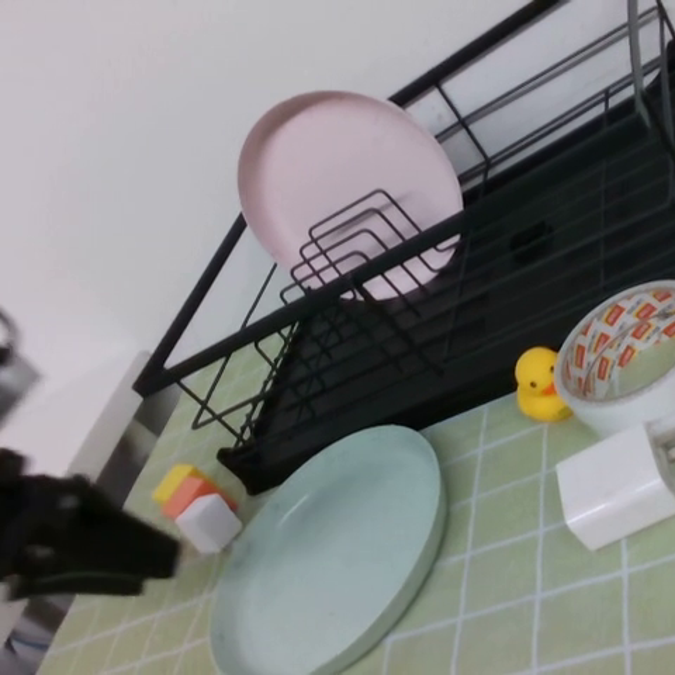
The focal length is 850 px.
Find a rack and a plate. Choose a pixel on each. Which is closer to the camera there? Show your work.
Rack: pixel (611, 197), depth ≈ 60.0 cm
Plate: pixel (326, 148), depth ≈ 67.0 cm
Compare the depths: 60.0 < 67.0
Answer: rack
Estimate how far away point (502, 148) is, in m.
0.764
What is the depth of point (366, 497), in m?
0.547
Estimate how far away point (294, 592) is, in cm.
52.7
